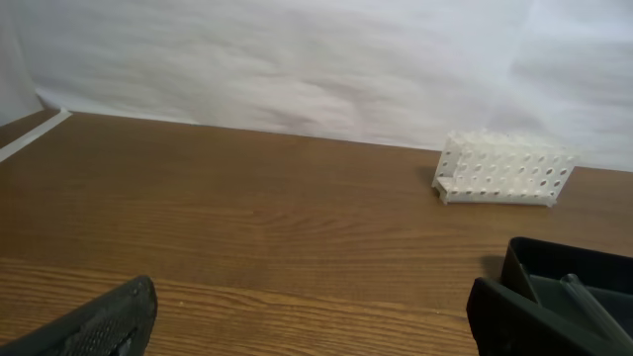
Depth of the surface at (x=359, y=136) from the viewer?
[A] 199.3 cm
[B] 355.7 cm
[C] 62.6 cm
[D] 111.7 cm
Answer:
[C] 62.6 cm
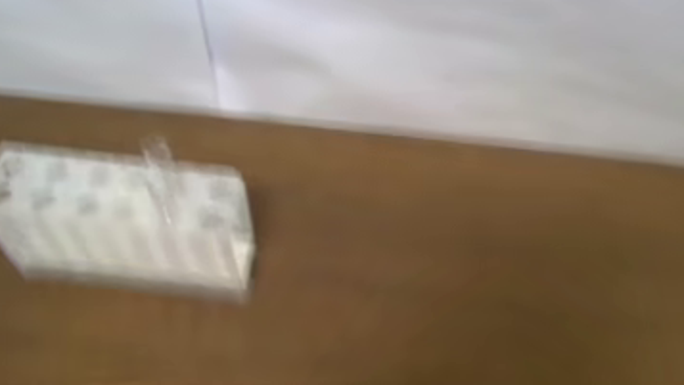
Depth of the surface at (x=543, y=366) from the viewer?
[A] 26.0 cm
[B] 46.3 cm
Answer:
[B] 46.3 cm
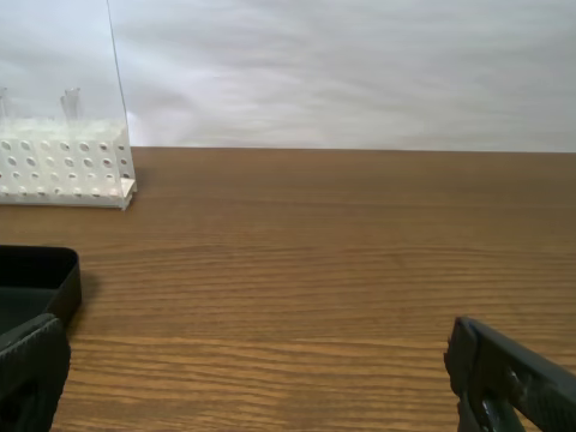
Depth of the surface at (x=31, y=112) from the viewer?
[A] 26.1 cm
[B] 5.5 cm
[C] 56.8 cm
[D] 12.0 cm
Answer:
[C] 56.8 cm
